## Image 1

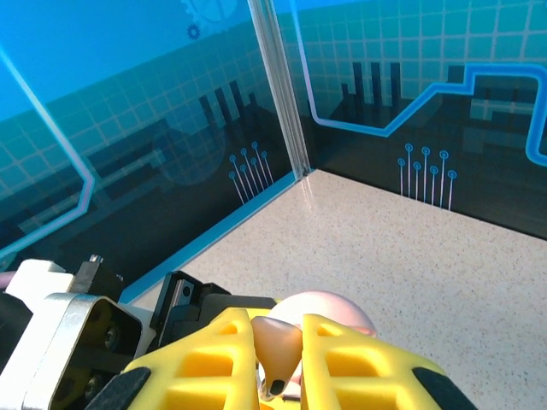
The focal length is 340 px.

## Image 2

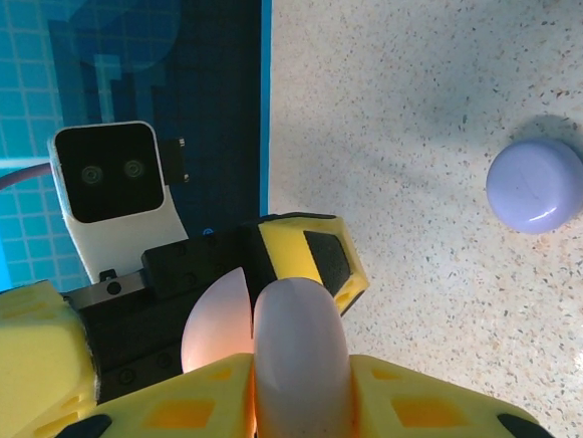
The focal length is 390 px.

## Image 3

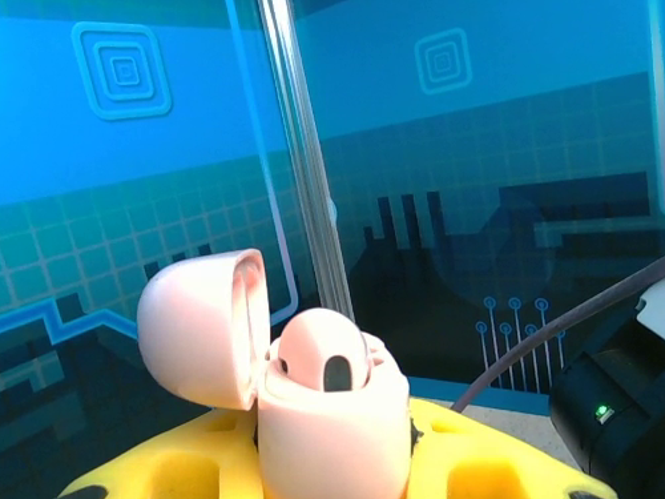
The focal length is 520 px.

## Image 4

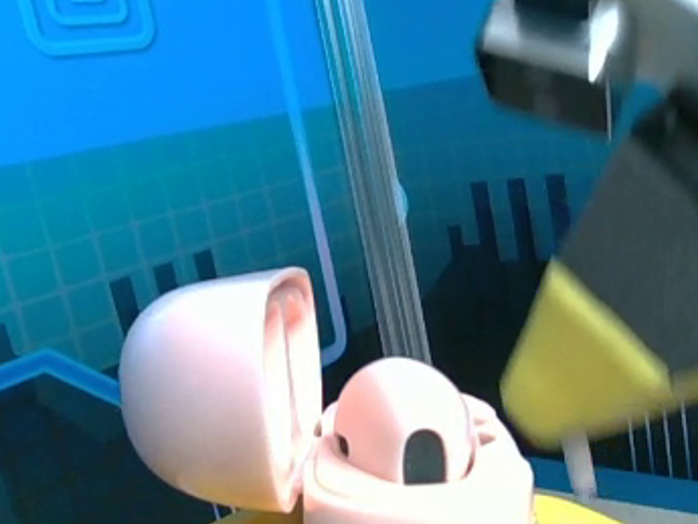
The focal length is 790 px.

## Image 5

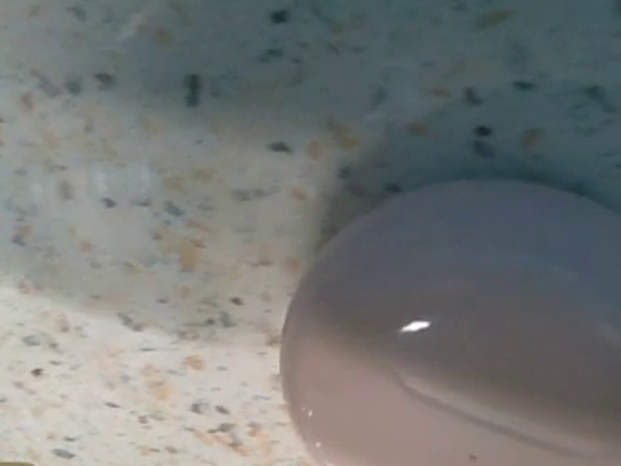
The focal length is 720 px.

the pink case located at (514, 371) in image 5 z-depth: 7.3 cm
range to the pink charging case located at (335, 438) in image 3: 5.9 cm
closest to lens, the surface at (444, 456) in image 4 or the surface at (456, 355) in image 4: the surface at (444, 456) in image 4
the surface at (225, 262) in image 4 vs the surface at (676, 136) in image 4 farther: the surface at (225, 262) in image 4
